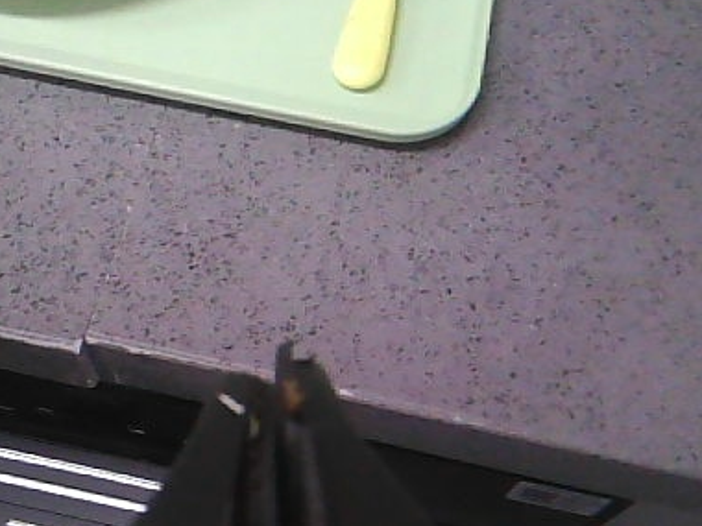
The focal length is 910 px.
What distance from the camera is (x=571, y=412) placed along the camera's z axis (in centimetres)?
32.8

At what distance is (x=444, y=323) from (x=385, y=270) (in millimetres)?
29

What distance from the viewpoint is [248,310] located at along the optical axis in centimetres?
33.4

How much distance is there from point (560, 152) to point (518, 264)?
0.058 m

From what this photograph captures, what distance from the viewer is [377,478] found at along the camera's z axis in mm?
88

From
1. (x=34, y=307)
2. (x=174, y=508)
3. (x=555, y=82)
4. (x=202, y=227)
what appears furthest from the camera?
(x=555, y=82)

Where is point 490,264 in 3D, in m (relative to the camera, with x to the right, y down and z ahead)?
(0.052, 0.000, 0.353)

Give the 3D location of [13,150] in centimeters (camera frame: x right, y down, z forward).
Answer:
(-13.7, -4.5, 35.7)

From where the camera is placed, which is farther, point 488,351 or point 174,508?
point 488,351

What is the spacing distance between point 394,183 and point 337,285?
0.052m

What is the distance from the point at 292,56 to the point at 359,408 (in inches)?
6.16

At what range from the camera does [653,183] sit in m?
0.377

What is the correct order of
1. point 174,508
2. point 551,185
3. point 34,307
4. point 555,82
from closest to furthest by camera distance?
point 174,508, point 34,307, point 551,185, point 555,82

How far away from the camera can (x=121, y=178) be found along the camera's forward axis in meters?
0.356

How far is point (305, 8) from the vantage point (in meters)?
0.403

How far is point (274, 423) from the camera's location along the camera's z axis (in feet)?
0.322

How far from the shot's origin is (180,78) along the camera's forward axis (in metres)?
0.379

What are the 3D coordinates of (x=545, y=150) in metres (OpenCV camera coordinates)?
(0.079, -0.046, 0.381)

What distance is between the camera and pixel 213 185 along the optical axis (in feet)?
1.175

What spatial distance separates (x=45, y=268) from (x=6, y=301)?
0.061 ft

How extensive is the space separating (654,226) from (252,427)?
0.988 ft

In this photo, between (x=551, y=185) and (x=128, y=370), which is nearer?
(x=128, y=370)

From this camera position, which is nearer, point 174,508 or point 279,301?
point 174,508
